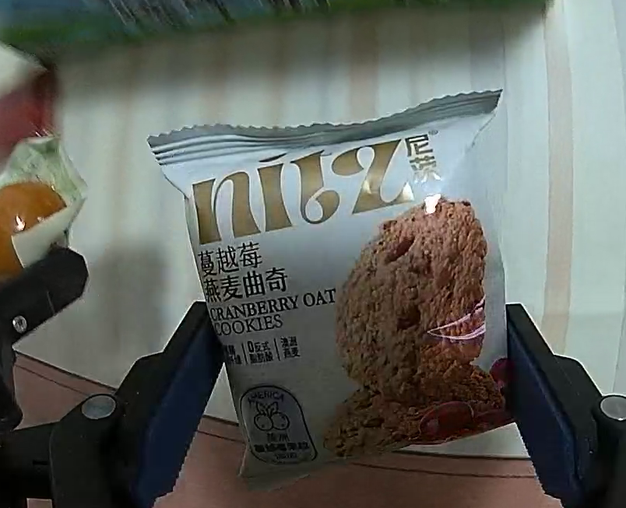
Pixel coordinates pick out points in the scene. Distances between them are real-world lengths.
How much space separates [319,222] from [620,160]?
166mm

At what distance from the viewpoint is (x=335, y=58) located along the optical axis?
0.221m

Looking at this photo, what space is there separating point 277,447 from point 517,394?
0.178 ft

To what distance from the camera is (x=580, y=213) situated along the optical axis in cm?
18.9

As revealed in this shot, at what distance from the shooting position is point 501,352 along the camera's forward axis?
9.2 centimetres

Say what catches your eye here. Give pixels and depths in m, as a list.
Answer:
- silver cranberry oat cookie bag [345, 281]: 0.093 m
- orange snack [18, 226]: 0.112 m

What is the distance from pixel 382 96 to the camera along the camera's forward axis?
214mm

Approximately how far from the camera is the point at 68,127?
0.277 meters

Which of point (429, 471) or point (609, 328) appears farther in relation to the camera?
point (429, 471)

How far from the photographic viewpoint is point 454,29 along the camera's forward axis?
7.98 inches

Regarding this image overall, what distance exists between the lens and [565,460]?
65 millimetres

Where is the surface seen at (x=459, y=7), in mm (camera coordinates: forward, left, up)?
(201, -70, 117)

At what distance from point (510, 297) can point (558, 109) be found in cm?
8.8

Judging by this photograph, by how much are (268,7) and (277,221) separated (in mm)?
175

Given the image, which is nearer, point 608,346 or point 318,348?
point 318,348

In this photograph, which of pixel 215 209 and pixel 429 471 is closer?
pixel 215 209

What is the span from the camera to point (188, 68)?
24.6cm

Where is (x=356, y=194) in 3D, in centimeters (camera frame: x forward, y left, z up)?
(9.2, -0.8, 1.1)
